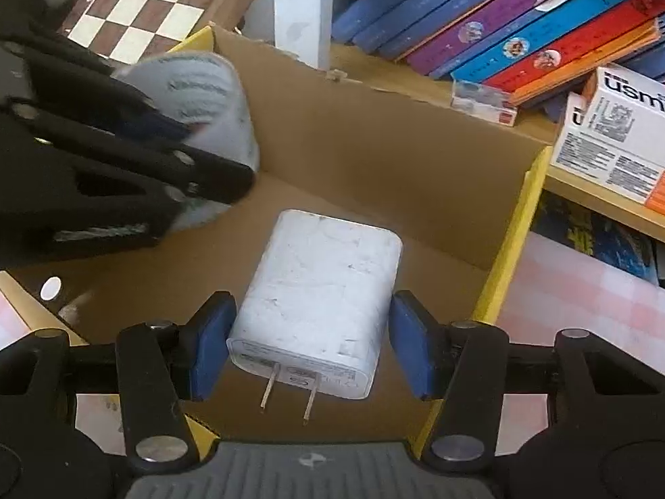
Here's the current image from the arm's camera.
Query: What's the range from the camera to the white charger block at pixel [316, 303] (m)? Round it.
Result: 0.13
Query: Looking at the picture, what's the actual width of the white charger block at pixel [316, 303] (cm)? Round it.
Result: 4
